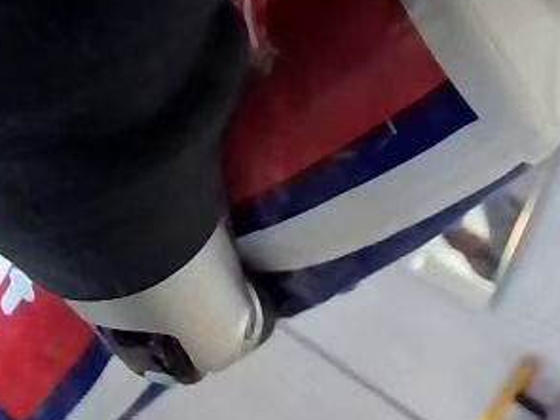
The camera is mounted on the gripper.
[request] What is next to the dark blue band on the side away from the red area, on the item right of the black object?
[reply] A white or pale grey stripe is next to the dark blue band.
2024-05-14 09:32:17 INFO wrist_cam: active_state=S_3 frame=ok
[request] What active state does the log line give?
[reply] The log line gives the active state as S_3.
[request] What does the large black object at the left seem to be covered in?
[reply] Dark fabric or matte plastic
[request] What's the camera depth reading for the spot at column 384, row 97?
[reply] roughly 8 cm
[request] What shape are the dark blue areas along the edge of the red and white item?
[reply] They are long, narrow bands.
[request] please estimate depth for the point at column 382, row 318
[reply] roughly 75 cm
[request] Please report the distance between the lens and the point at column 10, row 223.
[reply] roughly 7 cm
